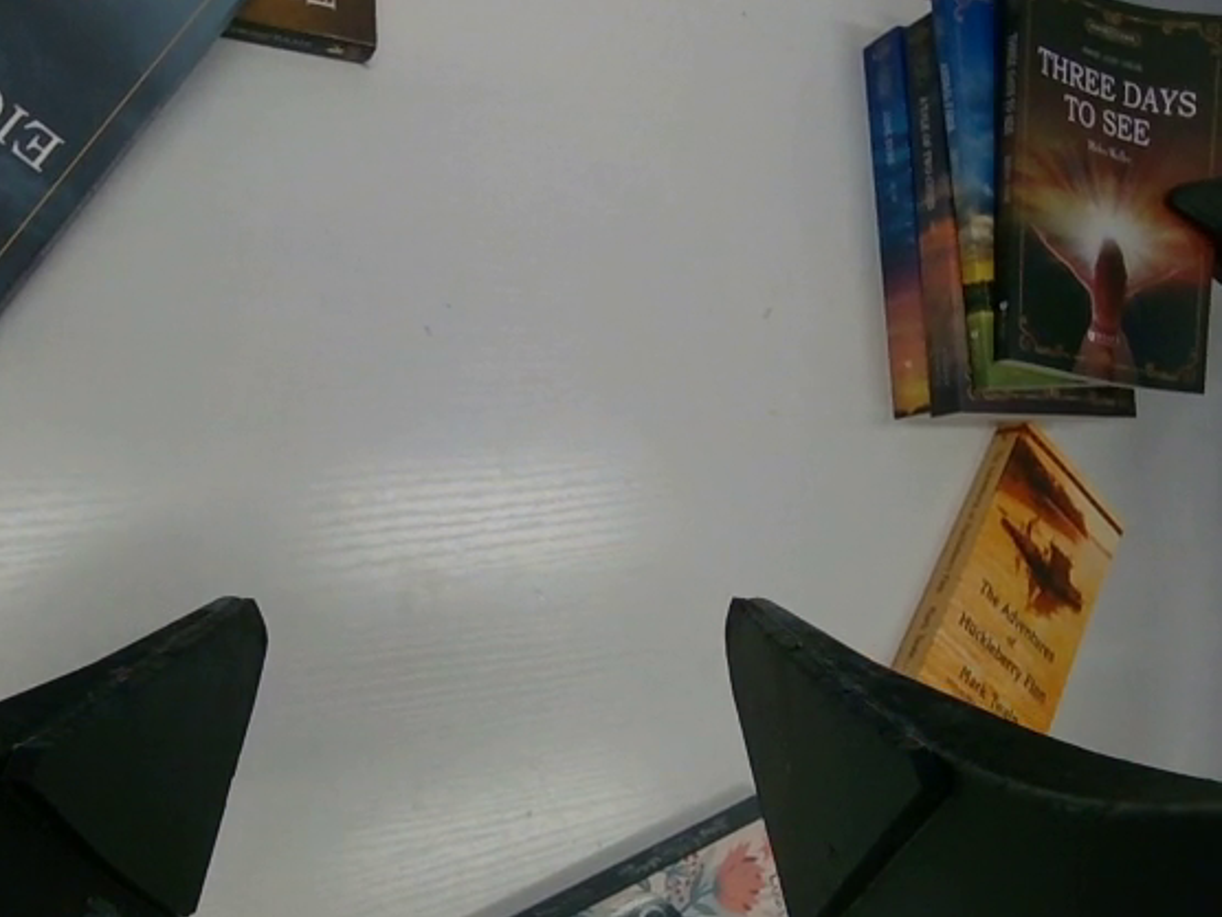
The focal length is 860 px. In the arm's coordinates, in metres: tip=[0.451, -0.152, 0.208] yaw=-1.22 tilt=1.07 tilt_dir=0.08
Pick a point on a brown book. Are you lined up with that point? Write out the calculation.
Brown book: pixel (326, 18)
Where the gripper would land, going straight down: (287, 621)
Gap right in the picture ≈ 0.003 m
Gap up in the picture ≈ 0.226 m
Picture right, in the arm's axes = (cos(yaw), sin(yaw)) = (cos(-1.22), sin(-1.22)) = (0.344, -0.939)
Picture up, in the arm's axes = (-sin(yaw), cos(yaw)) = (0.939, 0.344)
Move = gap right × picture right + gap up × picture up = 0.003 × (0.344, -0.939) + 0.226 × (0.939, 0.344) = (0.213, 0.075) m
New position = tip + move = (0.451, -0.152) + (0.213, 0.075) = (0.664, -0.077) m
Distance to move = √(0.213² + 0.075²) = 0.226 m
Lined up (within 0.02 m)? 0.226 ≥ 0.02, so no
